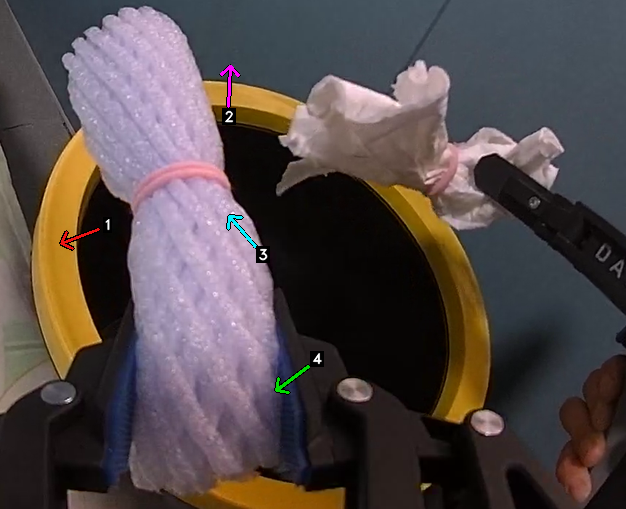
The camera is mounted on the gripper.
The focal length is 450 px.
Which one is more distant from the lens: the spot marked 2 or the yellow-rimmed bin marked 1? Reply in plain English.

The spot marked 2 sits farther back.

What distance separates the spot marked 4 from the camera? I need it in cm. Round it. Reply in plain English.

9 cm from the camera.

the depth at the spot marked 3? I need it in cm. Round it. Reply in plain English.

The camera is 10 cm from the spot marked 3.

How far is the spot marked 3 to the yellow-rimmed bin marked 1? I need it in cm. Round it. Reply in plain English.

It comes to 10 cm.

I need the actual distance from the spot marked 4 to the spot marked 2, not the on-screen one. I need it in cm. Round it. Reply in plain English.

Roughly 51 cm in a straight line.

